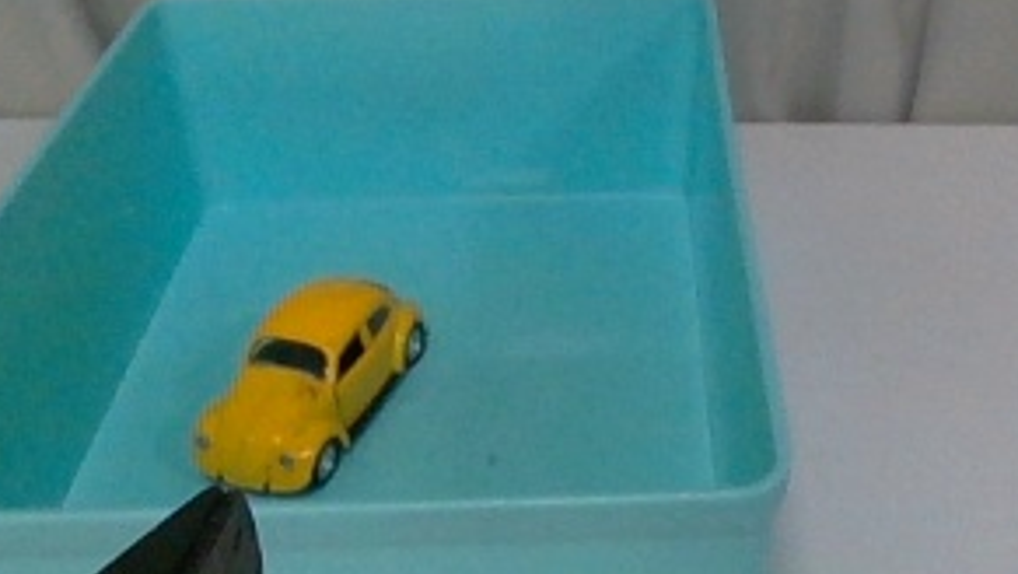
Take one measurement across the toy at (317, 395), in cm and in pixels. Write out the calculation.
True span ~ 4.6 cm
Edges: (249, 345), (359, 426)
Span in the image = sqrt((359 - 249)**2 + (426 - 345)**2) = 137 px
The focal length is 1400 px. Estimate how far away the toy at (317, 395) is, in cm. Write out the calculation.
Depth = focal length * true span / span in the image = 1400 * 4.6 / 137 = 47.0 cm
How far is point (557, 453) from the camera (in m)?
0.488
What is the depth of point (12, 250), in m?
0.439
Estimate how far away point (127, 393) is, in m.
0.513
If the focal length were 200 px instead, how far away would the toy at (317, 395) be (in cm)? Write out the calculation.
Depth = focal length * true span / span in the image = 200 * 4.6 / 137 = 6.7 cm
